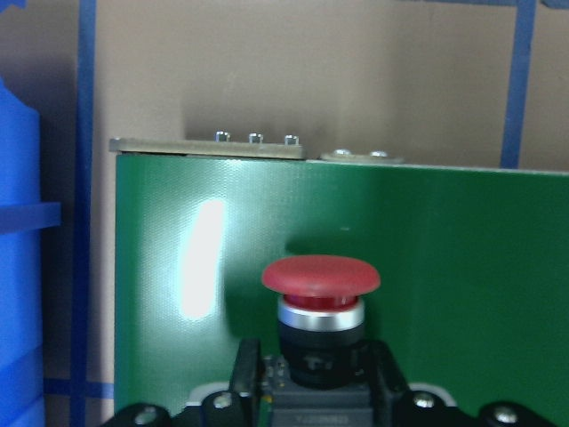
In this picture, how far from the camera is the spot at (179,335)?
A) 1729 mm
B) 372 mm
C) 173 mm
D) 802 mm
C)
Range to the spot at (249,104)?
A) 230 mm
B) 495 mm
A)
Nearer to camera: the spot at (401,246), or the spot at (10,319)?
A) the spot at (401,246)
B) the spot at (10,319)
A)
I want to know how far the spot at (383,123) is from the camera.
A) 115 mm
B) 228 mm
B)
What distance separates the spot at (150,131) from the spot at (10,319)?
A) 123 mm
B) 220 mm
A)
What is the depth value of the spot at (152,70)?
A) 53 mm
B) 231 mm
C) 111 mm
B)
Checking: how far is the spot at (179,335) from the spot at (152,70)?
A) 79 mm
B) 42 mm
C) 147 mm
C)
